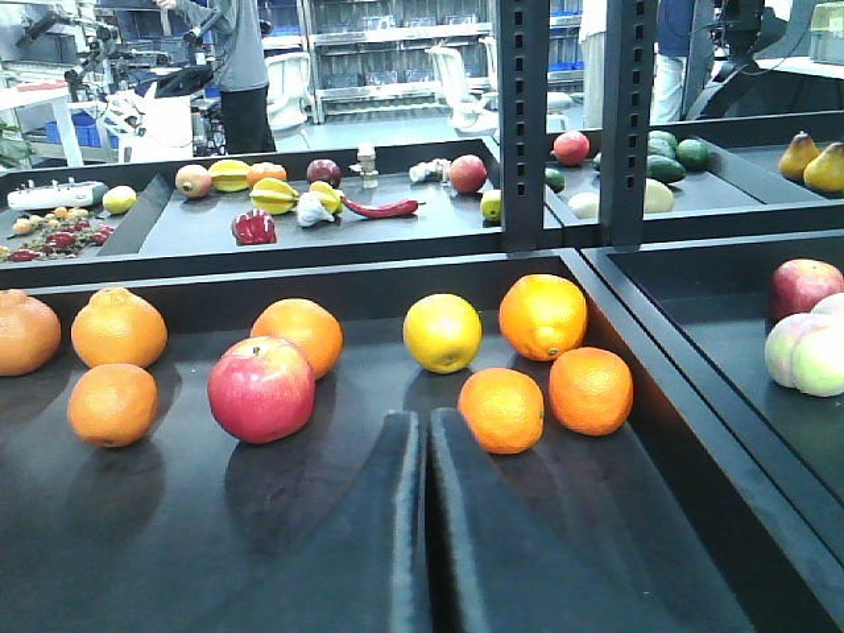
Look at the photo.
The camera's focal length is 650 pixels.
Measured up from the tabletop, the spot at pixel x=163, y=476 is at 0 inches.
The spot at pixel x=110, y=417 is 2 inches above the tabletop.
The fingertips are 11 inches off the tabletop.
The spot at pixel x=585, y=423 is 1 inch above the tabletop.
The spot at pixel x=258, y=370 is 3 inches above the tabletop.
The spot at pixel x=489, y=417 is 2 inches above the tabletop.
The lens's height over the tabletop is 14 inches.
